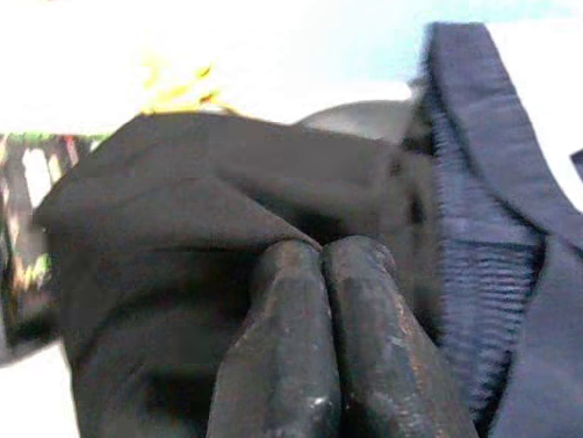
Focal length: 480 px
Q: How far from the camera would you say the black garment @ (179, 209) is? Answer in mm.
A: 105
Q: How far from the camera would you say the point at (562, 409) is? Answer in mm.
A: 133
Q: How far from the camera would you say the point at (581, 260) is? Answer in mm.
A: 156
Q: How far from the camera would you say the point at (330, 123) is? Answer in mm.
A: 229
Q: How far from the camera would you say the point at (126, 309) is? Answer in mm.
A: 107
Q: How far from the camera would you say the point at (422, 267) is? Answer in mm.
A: 158
